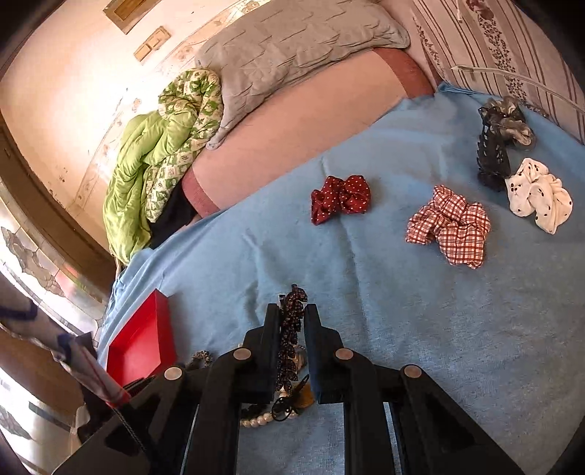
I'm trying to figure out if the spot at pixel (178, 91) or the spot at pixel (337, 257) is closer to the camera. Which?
the spot at pixel (337, 257)
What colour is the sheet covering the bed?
Blue
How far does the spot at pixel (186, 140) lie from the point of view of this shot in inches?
21.9 in
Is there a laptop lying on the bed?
No, there isn't.
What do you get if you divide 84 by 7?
12
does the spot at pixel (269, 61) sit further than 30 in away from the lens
no
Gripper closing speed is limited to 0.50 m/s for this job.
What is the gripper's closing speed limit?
0.50 m/s
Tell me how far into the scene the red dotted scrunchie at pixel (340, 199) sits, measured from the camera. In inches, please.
11.0 in
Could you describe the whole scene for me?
A bed with a plain sheet has several fabric scrunchies scattered across it, with pillows and a folded green quilt along the far side. Dark gripper fingers reach in from the bottom, near a small group of beads and other accessories. A red open box sits off to the left, and the view is tilted.
